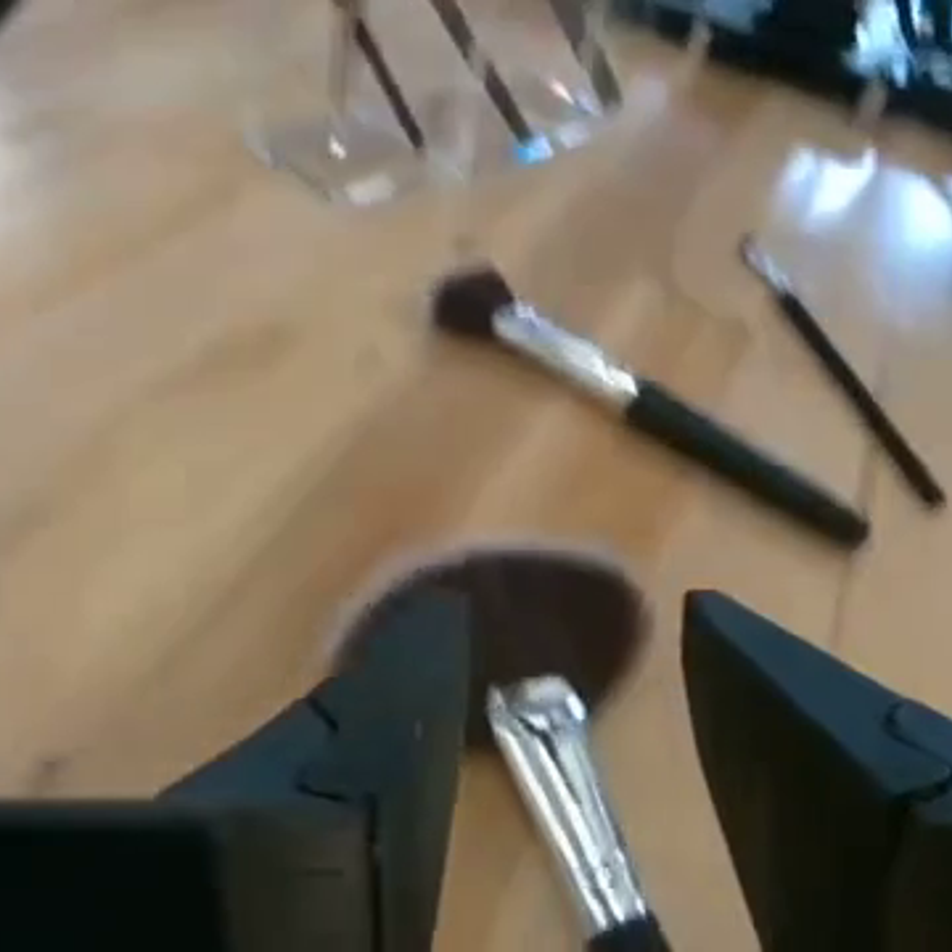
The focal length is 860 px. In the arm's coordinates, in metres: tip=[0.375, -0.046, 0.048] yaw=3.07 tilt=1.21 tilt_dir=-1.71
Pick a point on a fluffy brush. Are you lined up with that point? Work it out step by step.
Fluffy brush: pixel (538, 694)
Going straight down, the gripper lands at: (496, 867)
Error right in the picture ≈ 0.007 m
Error up in the picture ≈ 0.037 m
Picture right, in the arm's axes = (cos(yaw), sin(yaw)) = (cos(3.07), sin(3.07)) = (-0.997, 0.072)
Picture up, in the arm's axes = (-sin(yaw), cos(yaw)) = (-0.072, -0.997)
Move = error right × picture right + error up × picture up = 0.007 × (-0.997, 0.072) + 0.037 × (-0.072, -0.997) = (-0.010, -0.036) m
New position = tip + move = (0.375, -0.046) + (-0.010, -0.036) = (0.365, -0.082) m
Length of the move = √((-0.010)² + (-0.036)²) = 0.037 m
Lined up (within 0.02 m)? 0.037 ≥ 0.02, so no
